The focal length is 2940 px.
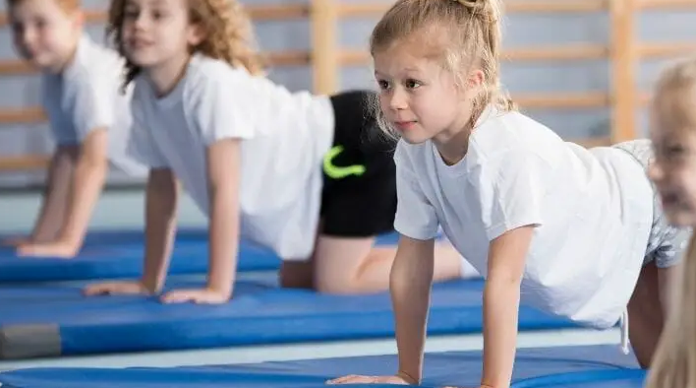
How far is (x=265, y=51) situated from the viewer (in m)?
14.8

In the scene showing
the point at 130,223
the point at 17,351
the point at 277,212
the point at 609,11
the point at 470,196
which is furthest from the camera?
the point at 609,11

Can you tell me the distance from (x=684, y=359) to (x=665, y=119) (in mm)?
316

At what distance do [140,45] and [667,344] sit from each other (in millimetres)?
3693

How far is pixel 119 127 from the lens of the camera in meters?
9.32

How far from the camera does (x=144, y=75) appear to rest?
7.27 meters

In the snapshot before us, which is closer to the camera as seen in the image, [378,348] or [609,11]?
[378,348]

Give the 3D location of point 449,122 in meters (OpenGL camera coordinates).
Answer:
(0.17, 0.12, -4.82)

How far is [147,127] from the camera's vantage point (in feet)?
24.1

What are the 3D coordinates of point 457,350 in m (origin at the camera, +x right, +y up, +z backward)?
(0.23, -0.33, -6.24)

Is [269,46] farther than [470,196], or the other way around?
[269,46]

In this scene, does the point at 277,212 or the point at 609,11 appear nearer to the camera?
the point at 277,212

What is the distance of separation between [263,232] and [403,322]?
101 inches

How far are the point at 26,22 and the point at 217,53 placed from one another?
173 centimetres

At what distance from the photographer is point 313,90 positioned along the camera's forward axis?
48.4 feet

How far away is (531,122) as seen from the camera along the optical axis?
5089 mm

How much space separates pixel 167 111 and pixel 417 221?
2.22m

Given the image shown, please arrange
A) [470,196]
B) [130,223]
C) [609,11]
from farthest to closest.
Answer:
1. [609,11]
2. [130,223]
3. [470,196]

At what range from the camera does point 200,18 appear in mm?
7129

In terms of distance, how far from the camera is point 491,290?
4732mm

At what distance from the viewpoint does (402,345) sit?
5085 mm

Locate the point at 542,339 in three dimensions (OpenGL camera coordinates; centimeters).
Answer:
(45, -34, -679)

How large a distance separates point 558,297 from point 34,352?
152 cm
